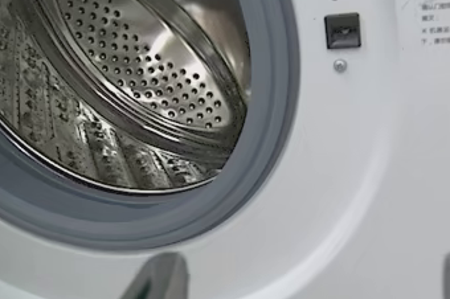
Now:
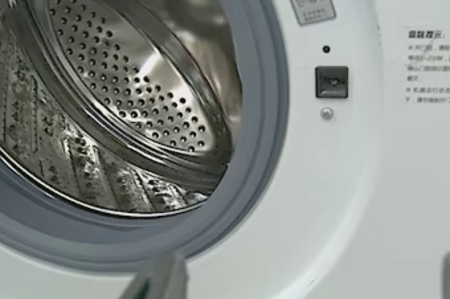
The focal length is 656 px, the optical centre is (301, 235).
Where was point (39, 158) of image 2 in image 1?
[56, 144]
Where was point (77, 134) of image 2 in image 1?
[92, 118]
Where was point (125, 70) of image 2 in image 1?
[135, 50]
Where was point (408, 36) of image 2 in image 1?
out of view
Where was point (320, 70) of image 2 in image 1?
[330, 20]
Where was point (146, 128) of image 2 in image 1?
[161, 108]
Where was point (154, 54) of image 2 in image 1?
[164, 32]
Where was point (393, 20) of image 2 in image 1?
out of view
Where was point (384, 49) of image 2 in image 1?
out of view
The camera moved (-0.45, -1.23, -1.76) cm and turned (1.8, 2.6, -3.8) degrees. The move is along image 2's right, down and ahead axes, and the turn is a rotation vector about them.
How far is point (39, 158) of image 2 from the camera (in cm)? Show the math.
In image 1: (56, 144)
Lens distortion: small
With the camera's turn undone = (56, 144) rotated by (-1.8, -2.6, 3.8) degrees = (29, 146)
Shift in y = 146 - 158 = -12 px
Pixels from centre = 146 - 235 = -89 px
Depth = (focal length * move down - pixels from centre * move ahead) / shift = (656 * (-1.23) - (-89) * (-1.76)) / (-12) = (-806.88 - 156.64) / (-12) = -963.52 / (-12) = 80.3 cm
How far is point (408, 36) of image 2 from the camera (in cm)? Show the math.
In image 1: out of view, so can't triangulate
Depth by eye ~ 39.9 cm
